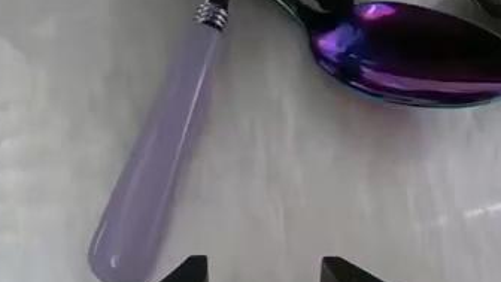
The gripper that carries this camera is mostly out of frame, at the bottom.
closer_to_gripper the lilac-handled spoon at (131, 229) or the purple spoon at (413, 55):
the lilac-handled spoon
